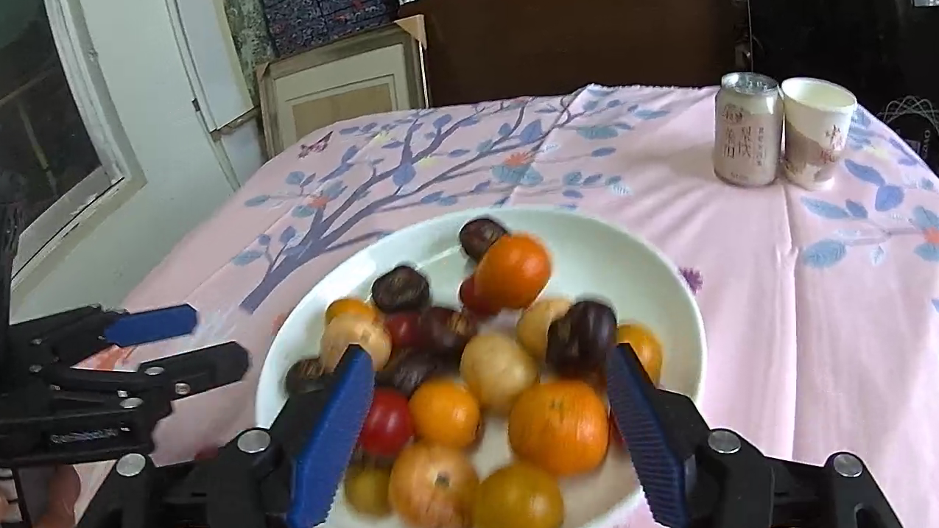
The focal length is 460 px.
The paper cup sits 0.306m from the camera.
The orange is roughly 0.038m across.
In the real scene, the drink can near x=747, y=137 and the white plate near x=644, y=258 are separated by 0.170m, point to point.
